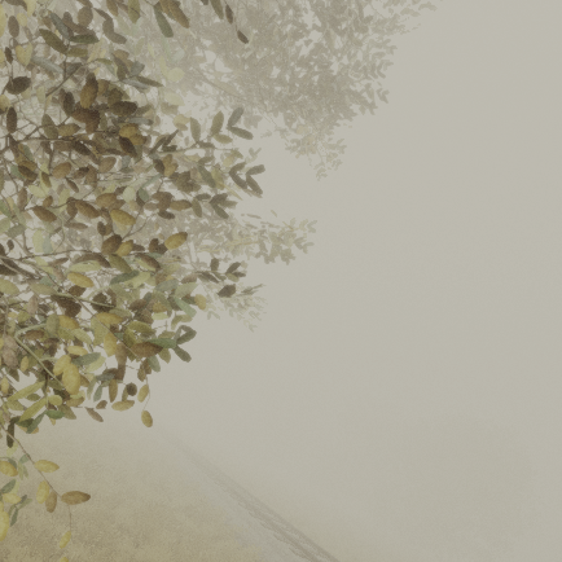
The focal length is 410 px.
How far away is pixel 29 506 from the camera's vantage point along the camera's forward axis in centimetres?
788

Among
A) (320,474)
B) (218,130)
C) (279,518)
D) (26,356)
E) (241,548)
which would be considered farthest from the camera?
(320,474)

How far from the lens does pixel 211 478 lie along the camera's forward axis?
20.7m

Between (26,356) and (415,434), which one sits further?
(415,434)

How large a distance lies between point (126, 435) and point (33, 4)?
25765 millimetres

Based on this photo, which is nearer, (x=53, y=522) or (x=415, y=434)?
(x=53, y=522)

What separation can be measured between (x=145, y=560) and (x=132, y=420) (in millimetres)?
31288

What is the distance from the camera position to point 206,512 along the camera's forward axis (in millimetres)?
12938

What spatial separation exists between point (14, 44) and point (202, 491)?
56.8 feet

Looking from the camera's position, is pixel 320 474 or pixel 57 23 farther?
pixel 320 474

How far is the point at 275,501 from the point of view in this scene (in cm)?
2457

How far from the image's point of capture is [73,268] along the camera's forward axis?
2.83 m

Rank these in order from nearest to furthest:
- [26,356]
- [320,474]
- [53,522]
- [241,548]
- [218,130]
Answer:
[26,356] < [218,130] < [53,522] < [241,548] < [320,474]

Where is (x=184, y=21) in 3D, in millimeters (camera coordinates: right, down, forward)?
(-638, -1754, 3199)

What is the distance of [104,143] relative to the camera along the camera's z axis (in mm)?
3019

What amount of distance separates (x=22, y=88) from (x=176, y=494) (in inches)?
598

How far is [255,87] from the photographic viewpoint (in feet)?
31.4

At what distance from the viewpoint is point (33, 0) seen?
8.60 feet

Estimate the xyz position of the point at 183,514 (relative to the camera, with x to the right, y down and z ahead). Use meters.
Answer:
(-2.81, 6.85, 11.59)
